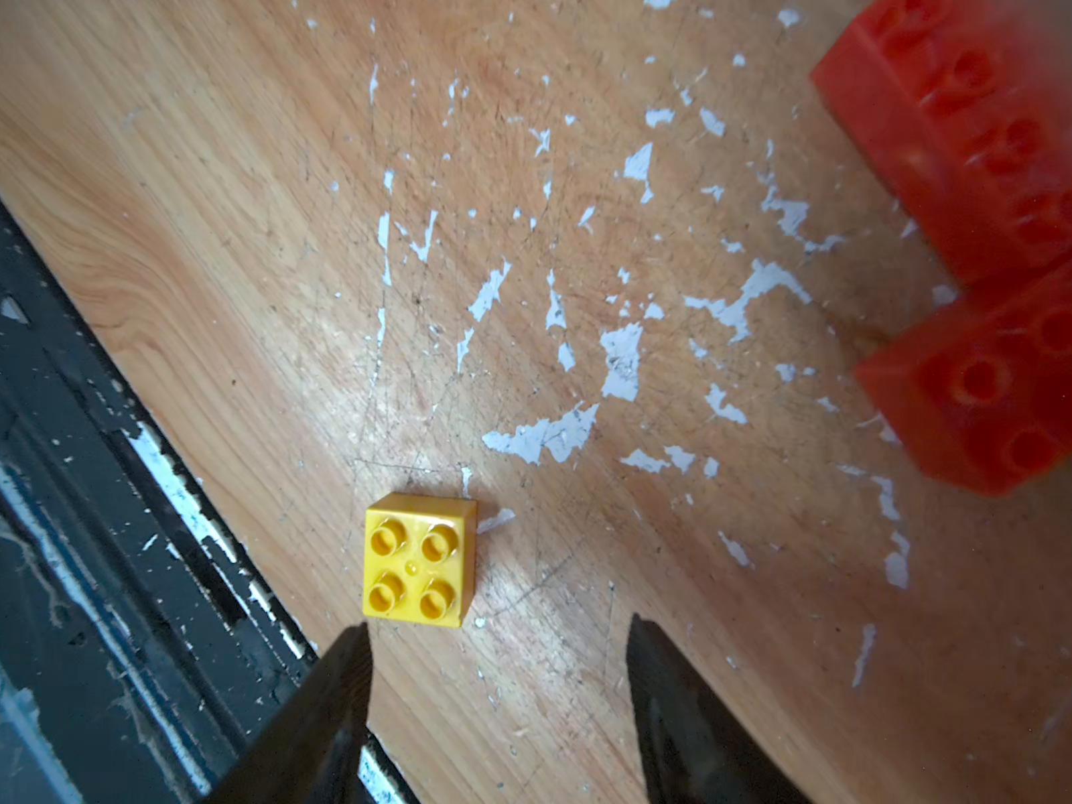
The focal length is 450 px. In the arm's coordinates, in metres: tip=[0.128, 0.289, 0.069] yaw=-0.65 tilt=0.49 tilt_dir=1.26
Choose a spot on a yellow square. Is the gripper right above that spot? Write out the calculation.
Yellow square: pixel (417, 587)
Spot straight below the gripper: (533, 553)
Error right in the image ≈ -0.034 m
Error up in the image ≈ -0.005 m
Image right, in the arm's axes = (cos(yaw), sin(yaw)) = (cos(-0.65), sin(-0.65)) = (0.796, -0.605)
Image up, in the arm's axes = (-sin(yaw), cos(yaw)) = (0.605, 0.796)
Move = error right · image right + error up · image up = -0.034 · (0.796, -0.605) + (-0.005) · (0.605, 0.796) = (-0.030, 0.017) m
Target = tip + move = (0.128, 0.289) + (-0.030, 0.017) = (0.098, 0.306) m
Length of the move = √((-0.030)² + 0.017²) = 0.034 m
Lined up (within 0.02 m)? 0.034 ≥ 0.02, so no
